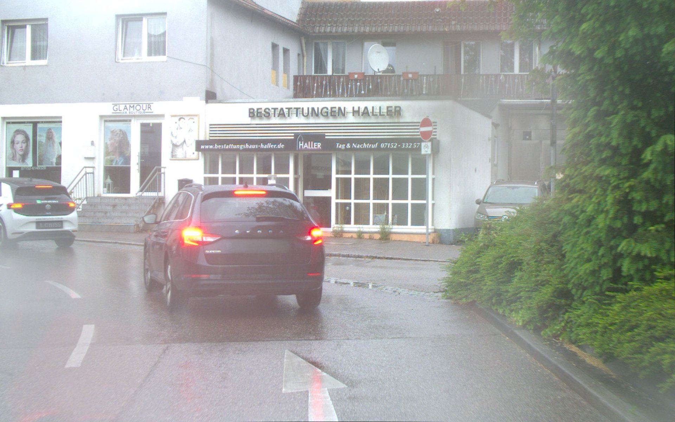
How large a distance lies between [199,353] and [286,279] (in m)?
2.46

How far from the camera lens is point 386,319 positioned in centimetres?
1325

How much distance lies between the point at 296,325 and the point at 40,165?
81.9 ft

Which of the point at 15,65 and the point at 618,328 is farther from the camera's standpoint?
the point at 15,65

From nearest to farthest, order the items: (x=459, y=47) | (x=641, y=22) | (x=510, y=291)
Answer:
(x=641, y=22) → (x=510, y=291) → (x=459, y=47)

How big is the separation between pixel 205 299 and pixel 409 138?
60.9ft

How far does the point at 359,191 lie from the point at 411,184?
528cm

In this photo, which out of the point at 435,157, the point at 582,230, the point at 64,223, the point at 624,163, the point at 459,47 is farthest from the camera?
the point at 459,47

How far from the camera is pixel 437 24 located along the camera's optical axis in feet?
138

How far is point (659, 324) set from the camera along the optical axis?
7789mm

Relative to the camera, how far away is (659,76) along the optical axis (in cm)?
888

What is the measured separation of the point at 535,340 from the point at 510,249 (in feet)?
8.03

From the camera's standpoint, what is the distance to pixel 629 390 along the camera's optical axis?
8166 mm

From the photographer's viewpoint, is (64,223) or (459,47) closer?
(64,223)

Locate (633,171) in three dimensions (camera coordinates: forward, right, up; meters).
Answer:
(8.53, 2.11, 0.25)

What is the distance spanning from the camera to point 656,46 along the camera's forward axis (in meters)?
8.18

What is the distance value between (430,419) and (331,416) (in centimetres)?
64

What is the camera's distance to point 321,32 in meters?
42.5

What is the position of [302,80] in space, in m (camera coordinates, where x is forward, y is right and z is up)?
(41.72, -1.15, 4.33)

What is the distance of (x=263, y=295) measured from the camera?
13.0 m

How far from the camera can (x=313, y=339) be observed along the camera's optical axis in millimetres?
12014

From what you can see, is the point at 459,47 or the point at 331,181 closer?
the point at 331,181

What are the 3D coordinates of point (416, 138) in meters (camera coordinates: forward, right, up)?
(32.70, 2.21, 1.85)
